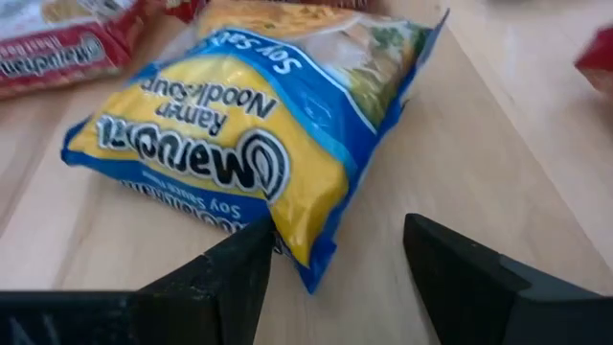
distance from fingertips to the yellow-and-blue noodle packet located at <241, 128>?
About 4.7 cm.

